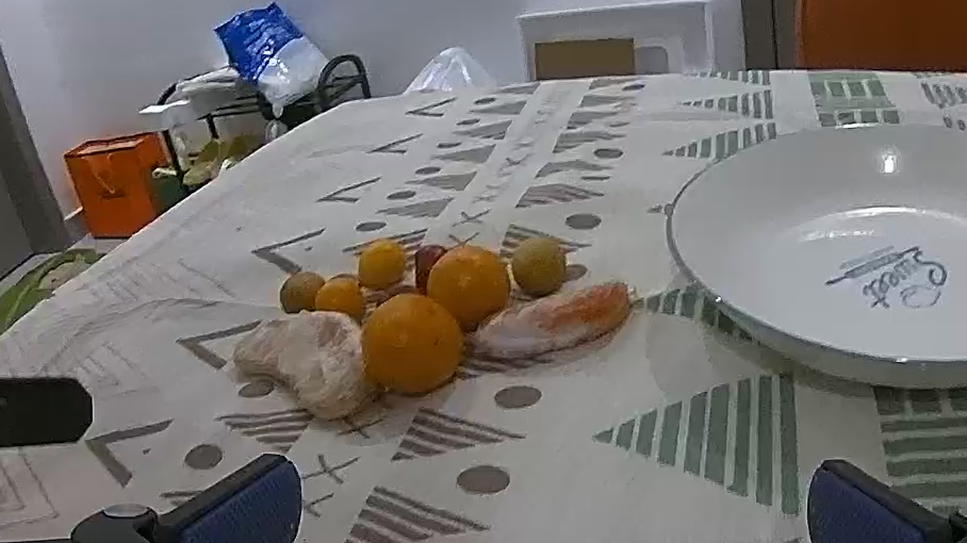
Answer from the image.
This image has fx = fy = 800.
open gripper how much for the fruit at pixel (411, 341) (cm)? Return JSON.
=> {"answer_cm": 4.2}
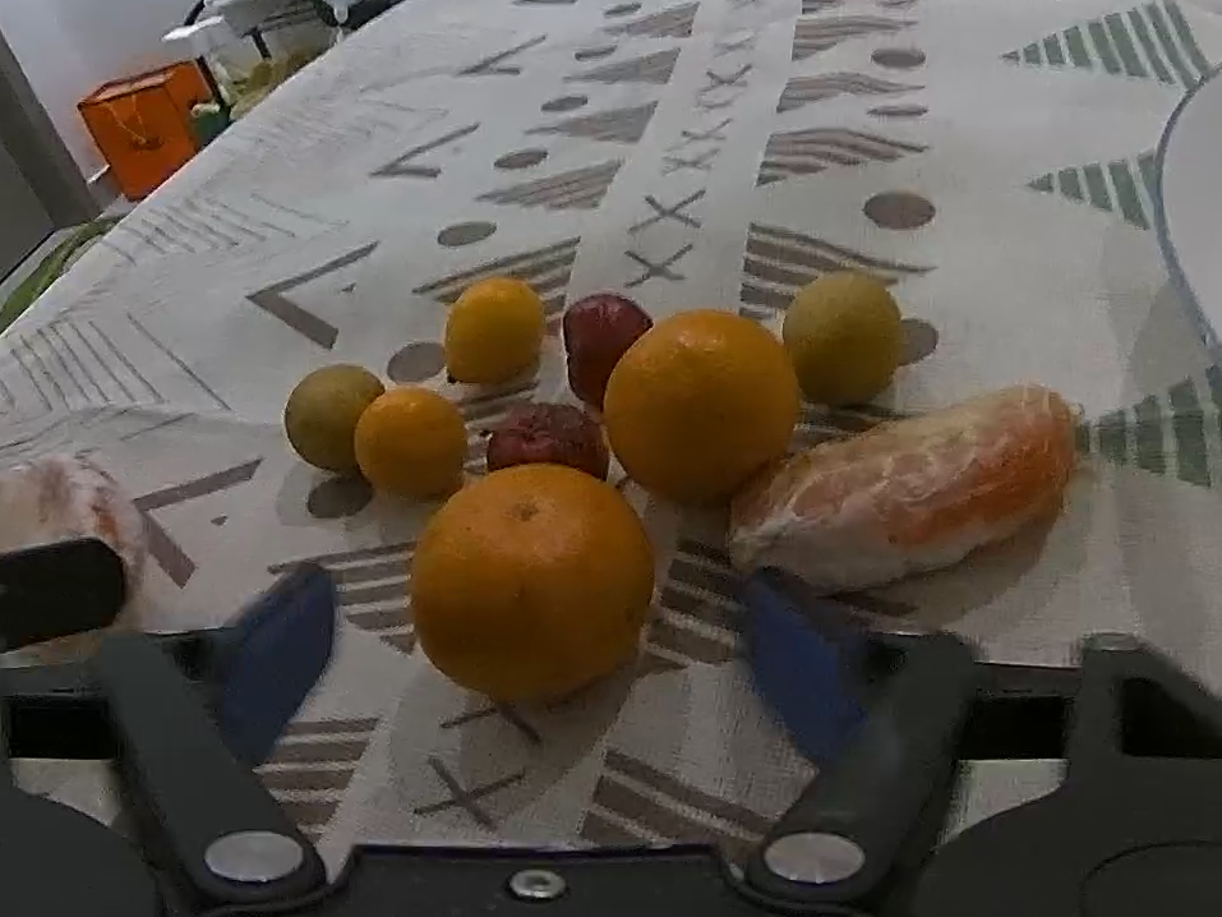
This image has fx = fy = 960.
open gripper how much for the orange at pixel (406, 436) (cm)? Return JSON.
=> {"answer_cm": 2.5}
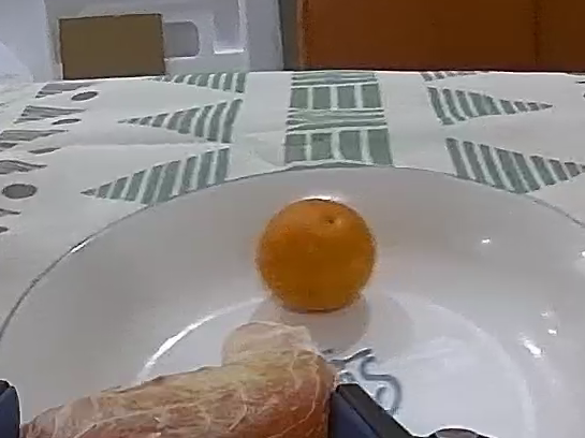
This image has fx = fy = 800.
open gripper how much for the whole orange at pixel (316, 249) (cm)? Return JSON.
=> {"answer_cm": 4.2}
